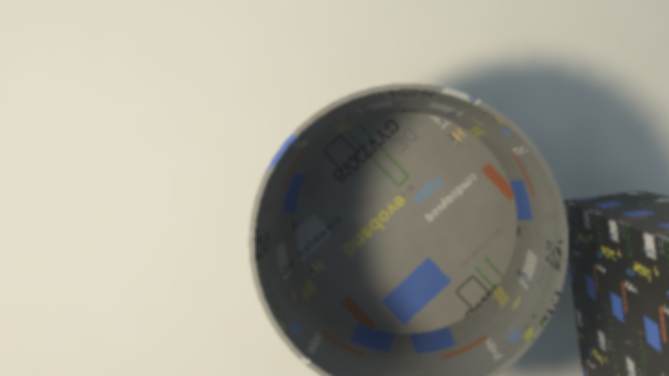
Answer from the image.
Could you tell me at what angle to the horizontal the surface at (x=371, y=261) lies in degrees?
0
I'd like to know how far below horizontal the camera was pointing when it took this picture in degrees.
85
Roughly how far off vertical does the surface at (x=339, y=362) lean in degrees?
3
